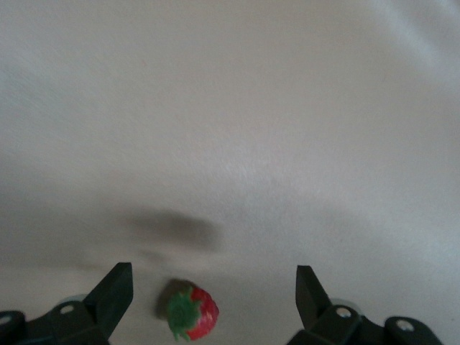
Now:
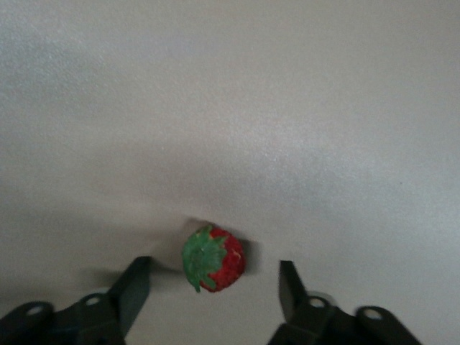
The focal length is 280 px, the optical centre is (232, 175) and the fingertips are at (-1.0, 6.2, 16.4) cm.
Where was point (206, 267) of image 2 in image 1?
[184, 325]
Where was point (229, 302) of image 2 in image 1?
out of view
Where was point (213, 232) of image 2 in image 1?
[193, 295]
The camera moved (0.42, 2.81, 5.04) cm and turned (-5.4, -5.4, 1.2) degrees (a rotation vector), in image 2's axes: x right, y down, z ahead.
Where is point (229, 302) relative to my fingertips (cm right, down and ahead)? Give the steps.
In image 1: out of view, so can't triangulate
Depth by eye ~ 16.3 cm
Right of the camera = (x - centre x) * depth / focal length = (229 - 232) * 16.3 / 280 = -0.2 cm
Down from the camera = (y - centre y) * depth / focal length = (302 - 175) * 16.3 / 280 = 7.4 cm
Offset = (right, down, depth) - fingertips = (-0.2, 7.4, 16.3) - (-1.0, 6.2, 16.4) = (0.8, 1.2, -0.1) cm
Between the fingers? maybe
